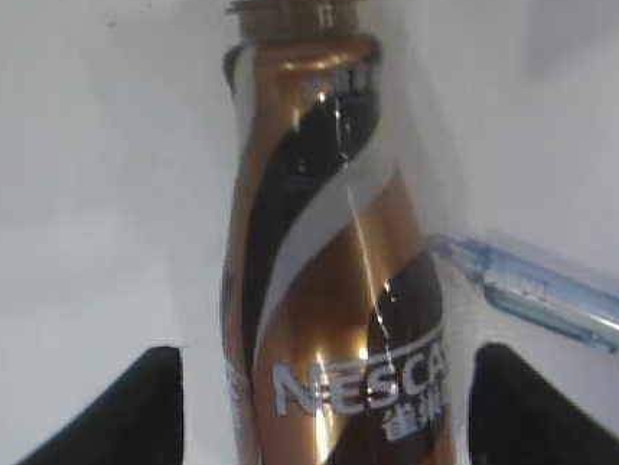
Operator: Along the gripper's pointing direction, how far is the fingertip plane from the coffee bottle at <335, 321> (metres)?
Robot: 0.034 metres
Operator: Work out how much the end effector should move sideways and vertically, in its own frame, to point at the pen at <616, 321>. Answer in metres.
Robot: 0.082 metres to the right, 0.029 metres down
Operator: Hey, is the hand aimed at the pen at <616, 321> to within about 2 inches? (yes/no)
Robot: No
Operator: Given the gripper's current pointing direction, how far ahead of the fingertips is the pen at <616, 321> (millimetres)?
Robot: 76 millimetres
